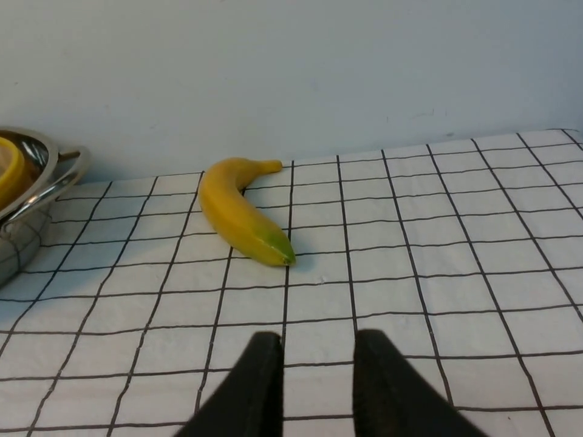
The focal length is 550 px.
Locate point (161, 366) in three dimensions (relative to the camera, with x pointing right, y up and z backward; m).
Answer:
(-0.084, -0.096, -0.358)

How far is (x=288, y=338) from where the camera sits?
1.198 feet

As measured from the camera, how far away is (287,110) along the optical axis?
1.853 ft

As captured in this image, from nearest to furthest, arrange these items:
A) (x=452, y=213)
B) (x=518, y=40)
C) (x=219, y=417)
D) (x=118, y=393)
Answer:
1. (x=219, y=417)
2. (x=118, y=393)
3. (x=452, y=213)
4. (x=518, y=40)

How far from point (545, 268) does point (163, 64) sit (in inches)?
15.09

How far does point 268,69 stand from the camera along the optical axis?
54.0cm

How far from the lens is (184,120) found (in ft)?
1.869

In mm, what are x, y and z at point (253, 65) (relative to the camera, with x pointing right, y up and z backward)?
(-37, 148, -537)

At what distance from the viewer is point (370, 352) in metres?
0.102

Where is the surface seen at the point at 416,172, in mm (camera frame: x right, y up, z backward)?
(123, 46, -541)

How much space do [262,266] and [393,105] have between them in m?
0.237

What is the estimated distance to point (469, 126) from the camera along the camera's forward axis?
22.93 inches

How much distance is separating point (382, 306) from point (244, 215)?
0.439ft

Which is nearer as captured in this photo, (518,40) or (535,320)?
(535,320)

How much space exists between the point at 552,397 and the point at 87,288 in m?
0.340

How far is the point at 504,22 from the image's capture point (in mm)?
518

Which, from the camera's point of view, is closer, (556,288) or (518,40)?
(556,288)

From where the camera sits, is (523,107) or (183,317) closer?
(183,317)

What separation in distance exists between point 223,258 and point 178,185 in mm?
157

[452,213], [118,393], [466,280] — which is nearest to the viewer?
[118,393]

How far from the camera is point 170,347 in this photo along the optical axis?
37.2 cm

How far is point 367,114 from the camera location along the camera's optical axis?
570mm

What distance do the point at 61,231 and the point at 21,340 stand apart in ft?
0.484
